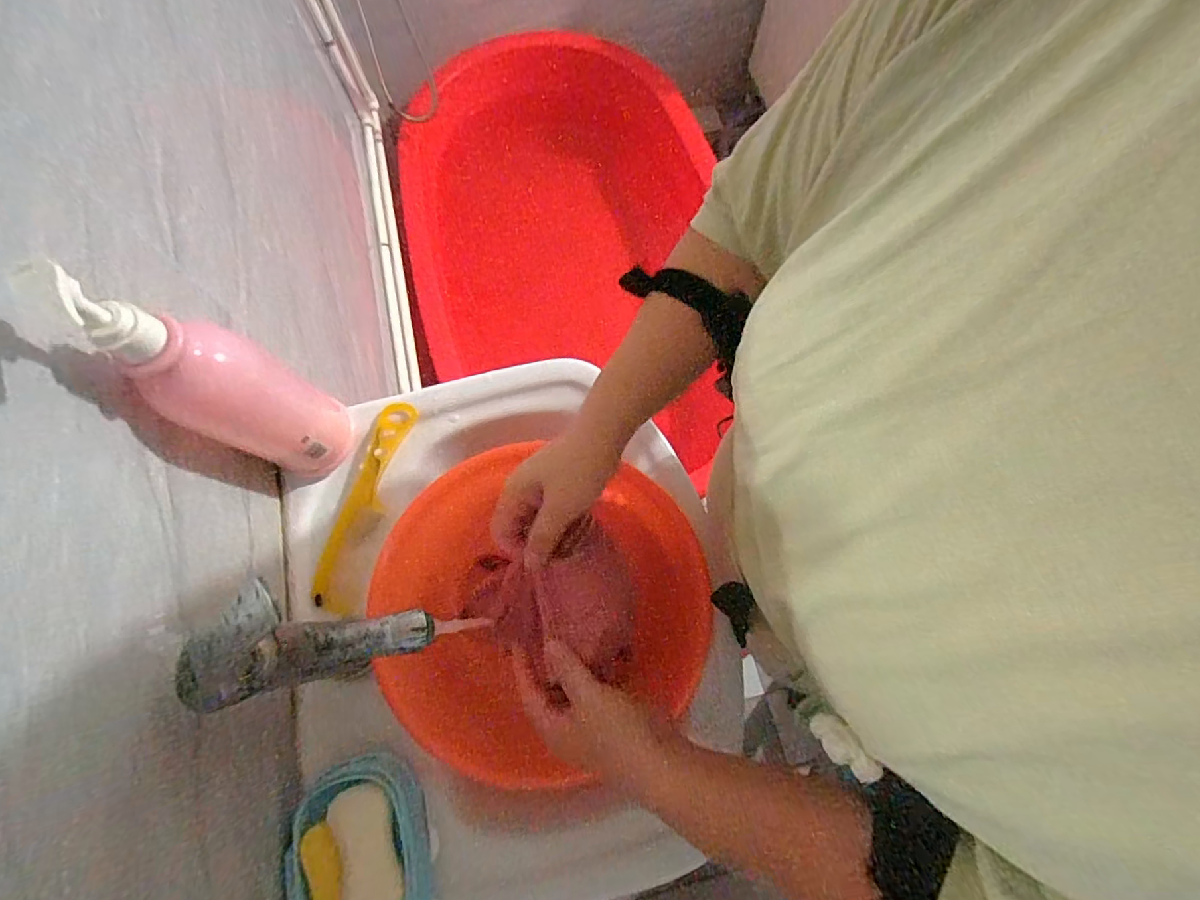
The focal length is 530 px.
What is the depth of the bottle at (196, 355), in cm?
41.2
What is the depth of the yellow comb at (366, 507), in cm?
52.1
